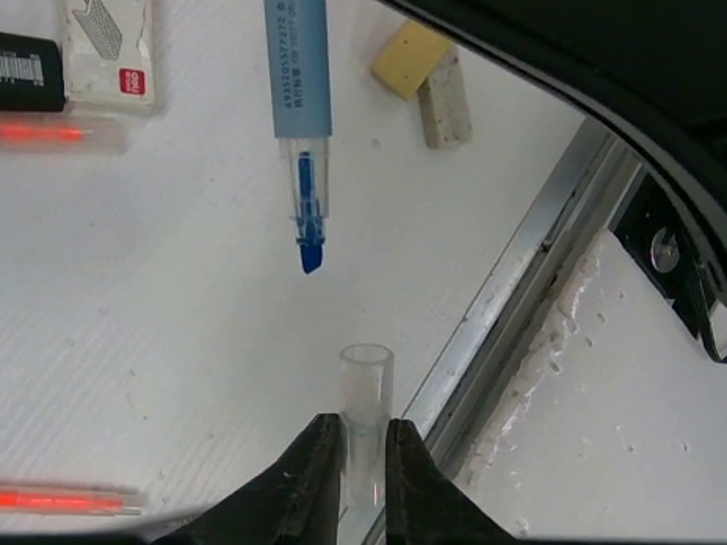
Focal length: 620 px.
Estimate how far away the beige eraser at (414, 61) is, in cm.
26.4
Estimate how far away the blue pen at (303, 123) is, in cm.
11.1
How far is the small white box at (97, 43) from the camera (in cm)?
20.2
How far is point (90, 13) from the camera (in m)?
0.21
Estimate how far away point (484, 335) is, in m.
0.34
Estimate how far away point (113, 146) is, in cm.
22.9
